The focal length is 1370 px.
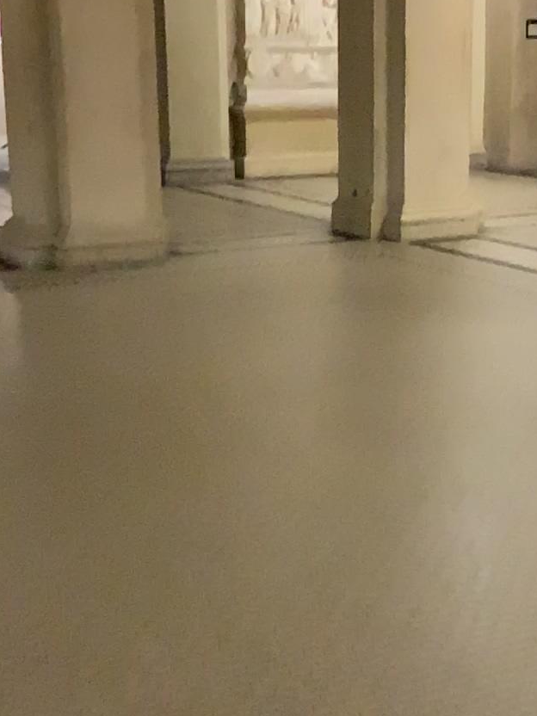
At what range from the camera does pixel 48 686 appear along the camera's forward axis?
129 inches

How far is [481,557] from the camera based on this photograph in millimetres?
3974

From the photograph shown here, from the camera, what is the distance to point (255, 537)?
4176 millimetres

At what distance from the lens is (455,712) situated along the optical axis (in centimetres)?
309

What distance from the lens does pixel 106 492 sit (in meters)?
4.59
